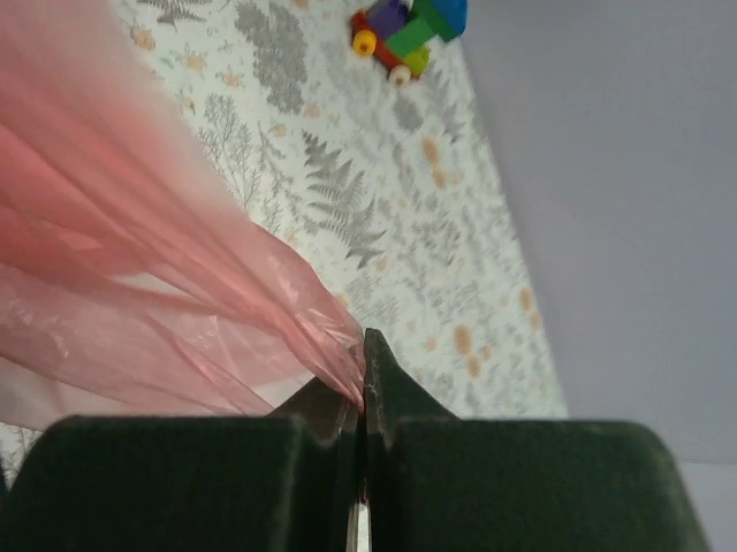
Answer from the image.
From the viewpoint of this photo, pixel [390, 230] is 53.6cm away.
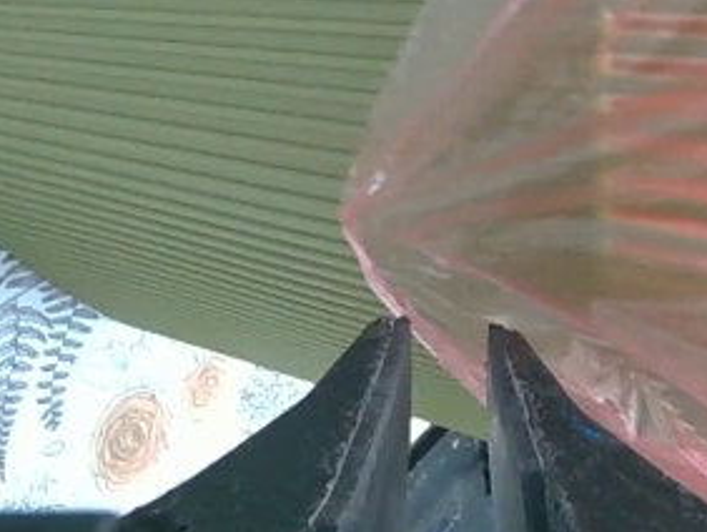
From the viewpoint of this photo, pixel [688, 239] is 12.2cm away.
